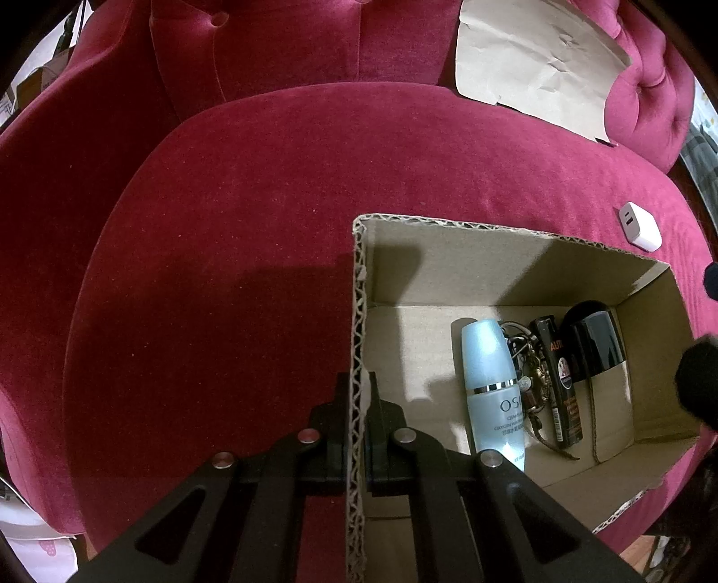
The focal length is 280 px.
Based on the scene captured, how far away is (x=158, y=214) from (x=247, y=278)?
0.407 ft

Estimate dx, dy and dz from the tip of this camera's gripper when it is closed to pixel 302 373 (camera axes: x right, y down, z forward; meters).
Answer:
(-0.026, -0.003, 0.003)

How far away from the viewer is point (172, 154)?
21.7 cm

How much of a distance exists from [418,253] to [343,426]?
6.7cm

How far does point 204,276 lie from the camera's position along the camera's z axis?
15.6 cm

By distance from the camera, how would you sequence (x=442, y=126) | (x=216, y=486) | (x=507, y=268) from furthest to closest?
(x=442, y=126) → (x=507, y=268) → (x=216, y=486)

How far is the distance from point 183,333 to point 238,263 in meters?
0.055

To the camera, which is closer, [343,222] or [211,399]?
[211,399]

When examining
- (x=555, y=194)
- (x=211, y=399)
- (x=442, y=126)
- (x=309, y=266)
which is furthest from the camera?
(x=442, y=126)

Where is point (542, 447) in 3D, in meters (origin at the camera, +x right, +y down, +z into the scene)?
(0.104, 0.076, 0.113)

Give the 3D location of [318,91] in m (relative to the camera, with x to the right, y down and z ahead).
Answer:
(-0.043, -0.258, 0.247)

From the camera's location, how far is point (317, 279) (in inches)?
6.02

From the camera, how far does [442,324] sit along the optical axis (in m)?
0.141

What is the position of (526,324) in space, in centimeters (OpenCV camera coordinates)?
(10.1, 0.8, 13.9)

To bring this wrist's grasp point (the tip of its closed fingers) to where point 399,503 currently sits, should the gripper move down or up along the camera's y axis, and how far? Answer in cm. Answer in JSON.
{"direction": "down", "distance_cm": 5.9}

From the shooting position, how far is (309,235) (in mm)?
165

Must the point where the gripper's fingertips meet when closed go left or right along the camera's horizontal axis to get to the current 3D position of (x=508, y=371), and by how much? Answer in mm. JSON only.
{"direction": "right", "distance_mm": 72}

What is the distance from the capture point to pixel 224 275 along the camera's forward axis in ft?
0.512

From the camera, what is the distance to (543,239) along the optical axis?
87mm

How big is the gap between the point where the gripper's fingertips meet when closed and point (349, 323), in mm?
31

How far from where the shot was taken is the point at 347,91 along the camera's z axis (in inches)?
9.59

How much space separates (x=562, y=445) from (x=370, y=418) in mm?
124

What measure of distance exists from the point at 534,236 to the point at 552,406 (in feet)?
0.324

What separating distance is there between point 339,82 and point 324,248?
28.4cm

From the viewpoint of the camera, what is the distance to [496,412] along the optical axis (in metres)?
0.106

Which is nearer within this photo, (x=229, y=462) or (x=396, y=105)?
(x=229, y=462)

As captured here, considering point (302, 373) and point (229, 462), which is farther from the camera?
point (302, 373)
